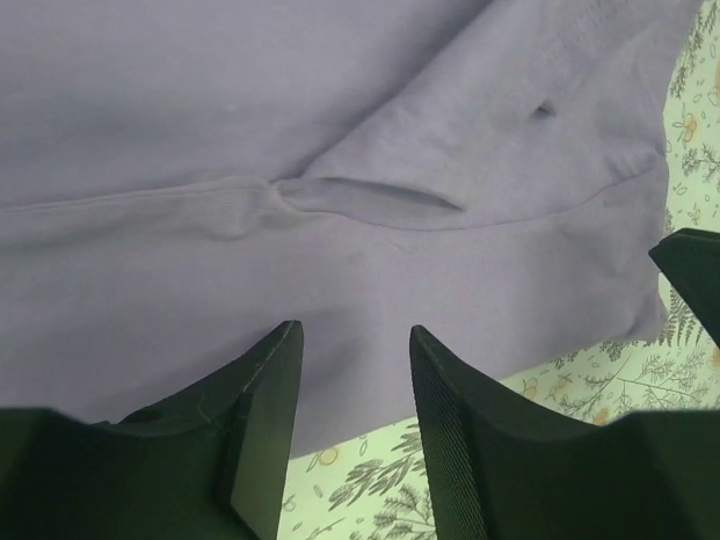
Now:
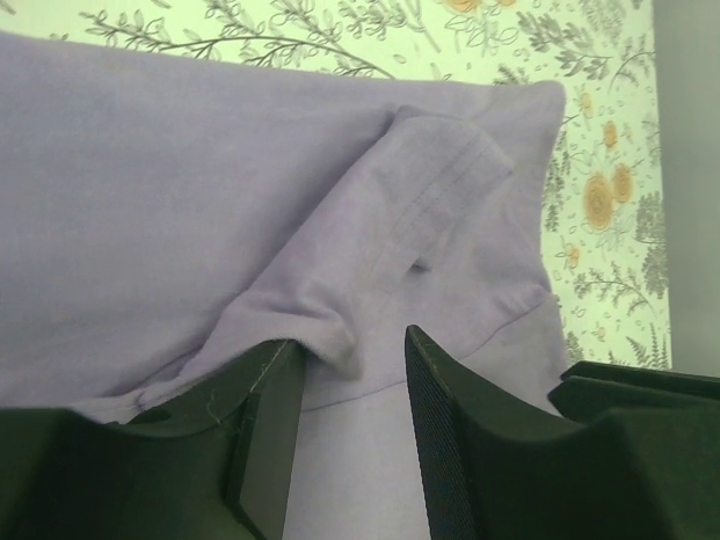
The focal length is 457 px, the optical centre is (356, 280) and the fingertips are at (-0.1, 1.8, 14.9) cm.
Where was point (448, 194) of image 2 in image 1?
[597, 29]
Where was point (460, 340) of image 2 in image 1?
[567, 192]
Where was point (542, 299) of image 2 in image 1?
[653, 164]
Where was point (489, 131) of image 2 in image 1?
out of view
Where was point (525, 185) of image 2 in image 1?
[664, 36]
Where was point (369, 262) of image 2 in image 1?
[501, 96]
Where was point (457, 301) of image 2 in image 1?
[570, 153]
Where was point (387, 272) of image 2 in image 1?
[514, 110]
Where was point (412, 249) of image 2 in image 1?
[542, 89]
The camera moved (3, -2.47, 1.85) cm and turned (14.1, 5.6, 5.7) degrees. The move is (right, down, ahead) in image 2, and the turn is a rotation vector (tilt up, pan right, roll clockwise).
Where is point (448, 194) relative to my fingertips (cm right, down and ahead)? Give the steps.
Match in image 1: (597, 29)
Lens distortion: small
With the camera's turn undone = (597, 29) rotated by (-14.1, -5.6, -5.7) degrees = (506, 150)
Parallax in x = 506 − 448 = 58 px
Pixels from centre = 506 − 356 = 150 px
Depth = (focal length × move right − pixels from centre × move ahead) ÷ parallax = (457 × 3 − 150 × 1.85) ÷ 58 = (1371 − 277.5) ÷ 58 = 1093.5 ÷ 58 = 18.9 cm
Right of the camera = (x − centre x) × depth ÷ focal length = (448 − 356) × 18.9 ÷ 457 = 3.8 cm
Down from the camera = (y − centre y) × depth ÷ focal length = (194 − 280) × 18.9 ÷ 457 = -3.6 cm
Offset = (right, down, depth) − fingertips = (3.8, -3.6, 18.9) − (-0.1, 1.8, 14.9) = (3.9, -5.4, 4.0) cm
If I closed now, would that point be between the fingertips? no
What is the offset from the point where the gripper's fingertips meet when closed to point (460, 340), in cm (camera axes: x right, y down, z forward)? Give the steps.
Match in image 1: (567, 192)
Lens distortion: small
With the camera's turn undone = (567, 192) rotated by (-14.1, -5.6, -5.7) degrees = (507, 289)
Parallax in y = 289 − 340 = -51 px
Pixels from centre = 289 − 280 = 9 px
Depth = (focal length × move down − pixels from centre × move ahead) ÷ parallax = (457 × (-2.47) − 9 × 1.85) ÷ (-51) = (-1128.79 − 16.65) ÷ (-51) = -1145.44 ÷ (-51) = 22.5 cm
Right of the camera = (x − centre x) × depth ÷ focal length = (460 − 356) × 22.5 ÷ 457 = 5.1 cm
Down from the camera = (y − centre y) × depth ÷ focal length = (340 − 280) × 22.5 ÷ 457 = 3.0 cm
Offset = (right, down, depth) − fingertips = (5.1, 3.0, 22.5) − (-0.1, 1.8, 14.9) = (5.2, 1.2, 7.6) cm
If I closed now, would that point be between the fingertips? no
